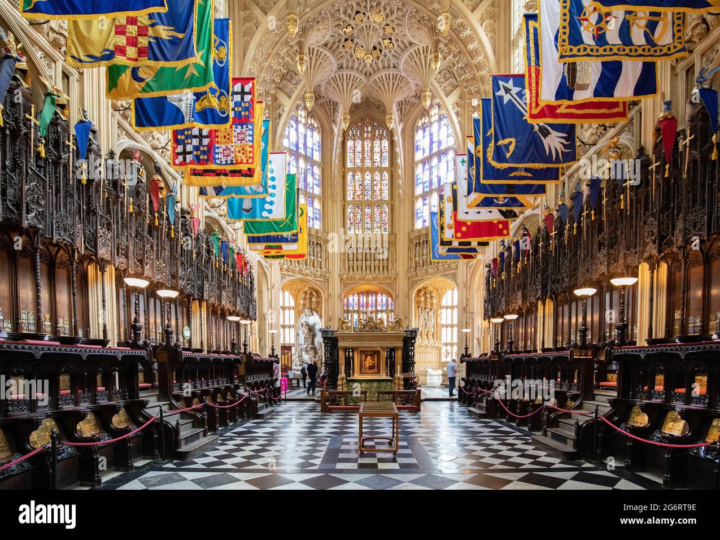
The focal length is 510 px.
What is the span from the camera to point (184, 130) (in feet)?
37.7

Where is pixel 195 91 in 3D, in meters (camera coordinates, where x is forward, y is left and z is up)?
(8.83, 2.87, 3.11)

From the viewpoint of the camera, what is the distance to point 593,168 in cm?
1361

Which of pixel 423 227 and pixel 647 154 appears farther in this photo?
pixel 423 227

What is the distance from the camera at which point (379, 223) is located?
3832 centimetres

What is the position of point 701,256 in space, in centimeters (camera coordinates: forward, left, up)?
(868, -582, 23)

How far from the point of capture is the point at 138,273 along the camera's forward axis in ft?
39.4

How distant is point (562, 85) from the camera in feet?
28.9

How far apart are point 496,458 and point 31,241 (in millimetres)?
8434

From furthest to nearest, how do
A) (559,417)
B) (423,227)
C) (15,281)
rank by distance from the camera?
(423,227), (559,417), (15,281)

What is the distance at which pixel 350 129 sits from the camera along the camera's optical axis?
3943cm

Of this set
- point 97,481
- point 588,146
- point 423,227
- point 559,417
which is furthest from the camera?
point 423,227

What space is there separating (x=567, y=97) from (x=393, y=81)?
28.7 m

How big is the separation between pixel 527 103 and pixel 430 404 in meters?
11.8

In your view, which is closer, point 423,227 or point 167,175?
point 167,175

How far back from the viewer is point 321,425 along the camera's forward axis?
12784 millimetres

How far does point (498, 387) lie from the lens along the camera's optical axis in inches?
567

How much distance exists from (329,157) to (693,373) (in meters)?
34.0

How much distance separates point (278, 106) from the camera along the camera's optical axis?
31.3 metres

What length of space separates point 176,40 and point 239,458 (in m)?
6.74

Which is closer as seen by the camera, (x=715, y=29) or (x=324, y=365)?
(x=715, y=29)

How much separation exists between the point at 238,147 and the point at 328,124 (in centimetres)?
2795

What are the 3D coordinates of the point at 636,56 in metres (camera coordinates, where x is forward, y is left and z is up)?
(7.42, -4.04, 3.12)
